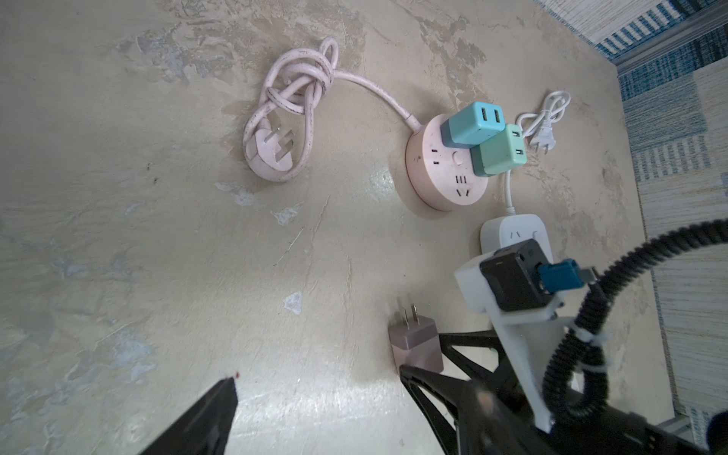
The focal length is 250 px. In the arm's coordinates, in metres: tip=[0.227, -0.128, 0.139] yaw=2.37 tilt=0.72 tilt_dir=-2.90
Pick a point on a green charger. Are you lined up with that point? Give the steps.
Green charger: pixel (498, 151)
Where the gripper would land, going straight down: (281, 305)
Gap right in the image ≈ 0.208 m
Gap up in the image ≈ 0.136 m
Image right, in the arm's axes = (cos(yaw), sin(yaw)) = (cos(2.37), sin(2.37)) = (-0.717, 0.697)
Image up, in the arm's axes = (-sin(yaw), cos(yaw)) = (-0.697, -0.717)
Move = gap right × image right + gap up × image up = 0.208 × (-0.717, 0.697) + 0.136 × (-0.697, -0.717) = (-0.244, 0.047) m
New position = tip + move = (0.227, -0.128) + (-0.244, 0.047) = (-0.017, -0.081) m
Distance to move = √((-0.244)² + 0.047²) = 0.248 m
Lined up (within 0.02 m)? 0.248 ≥ 0.02, so no
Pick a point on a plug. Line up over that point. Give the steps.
Plug: pixel (414, 346)
Where the gripper would land, going straight down: (281, 305)
Gap right in the image ≈ 0.111 m
Gap up in the image ≈ -0.037 m
Image right, in the arm's axes = (cos(yaw), sin(yaw)) = (cos(2.37), sin(2.37)) = (-0.717, 0.697)
Image up, in the arm's axes = (-sin(yaw), cos(yaw)) = (-0.697, -0.717)
Move = gap right × image right + gap up × image up = 0.111 × (-0.717, 0.697) + (-0.037) × (-0.697, -0.717) = (-0.054, 0.104) m
New position = tip + move = (0.227, -0.128) + (-0.054, 0.104) = (0.173, -0.024) m
Distance to move = √((-0.054)² + 0.104²) = 0.117 m
Already lined up (within 0.02 m)? 0.117 ≥ 0.02, so no
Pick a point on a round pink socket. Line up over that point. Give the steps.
Round pink socket: pixel (444, 173)
Where the gripper would land, going straight down: (281, 305)
Gap right in the image ≈ 0.164 m
Gap up in the image ≈ 0.119 m
Image right, in the arm's axes = (cos(yaw), sin(yaw)) = (cos(2.37), sin(2.37)) = (-0.717, 0.697)
Image up, in the arm's axes = (-sin(yaw), cos(yaw)) = (-0.697, -0.717)
Move = gap right × image right + gap up × image up = 0.164 × (-0.717, 0.697) + 0.119 × (-0.697, -0.717) = (-0.201, 0.029) m
New position = tip + move = (0.227, -0.128) + (-0.201, 0.029) = (0.026, -0.099) m
Distance to move = √((-0.201)² + 0.029²) = 0.203 m
Already lined up (within 0.02 m)? 0.203 ≥ 0.02, so no
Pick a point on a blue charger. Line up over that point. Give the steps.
Blue charger: pixel (472, 122)
Where the gripper would land, going straight down: (281, 305)
Gap right in the image ≈ 0.164 m
Gap up in the image ≈ 0.155 m
Image right, in the arm's axes = (cos(yaw), sin(yaw)) = (cos(2.37), sin(2.37)) = (-0.717, 0.697)
Image up, in the arm's axes = (-sin(yaw), cos(yaw)) = (-0.697, -0.717)
Move = gap right × image right + gap up × image up = 0.164 × (-0.717, 0.697) + 0.155 × (-0.697, -0.717) = (-0.226, 0.003) m
New position = tip + move = (0.227, -0.128) + (-0.226, 0.003) = (0.001, -0.125) m
Distance to move = √((-0.226)² + 0.003²) = 0.226 m
Already lined up (within 0.02 m)? 0.226 ≥ 0.02, so no
